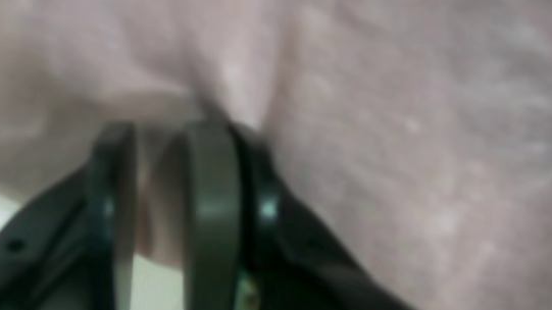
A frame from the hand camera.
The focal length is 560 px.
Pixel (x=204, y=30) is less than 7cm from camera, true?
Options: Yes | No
No
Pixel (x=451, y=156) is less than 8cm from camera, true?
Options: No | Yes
No
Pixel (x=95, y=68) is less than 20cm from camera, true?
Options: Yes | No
Yes
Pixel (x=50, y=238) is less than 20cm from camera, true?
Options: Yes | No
Yes
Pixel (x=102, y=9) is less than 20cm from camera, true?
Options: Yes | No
Yes
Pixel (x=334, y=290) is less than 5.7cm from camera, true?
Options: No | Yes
No
